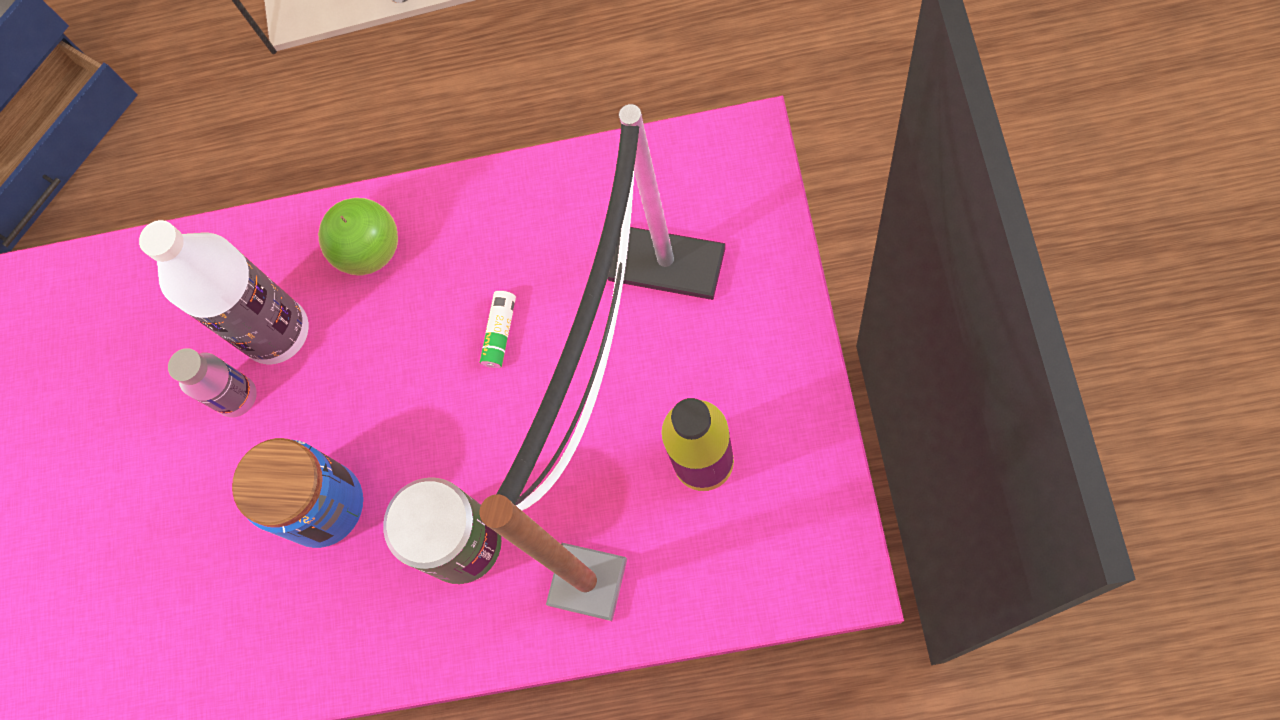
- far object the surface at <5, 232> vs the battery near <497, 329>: the surface at <5, 232>
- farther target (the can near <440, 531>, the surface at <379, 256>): the surface at <379, 256>
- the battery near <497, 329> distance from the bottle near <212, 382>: 0.257m
